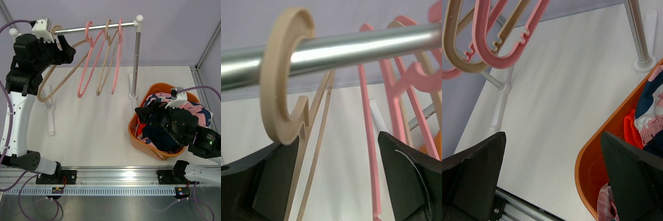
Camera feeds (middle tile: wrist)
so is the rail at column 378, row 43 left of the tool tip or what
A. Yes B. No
B.
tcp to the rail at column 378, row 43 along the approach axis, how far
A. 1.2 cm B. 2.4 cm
B.
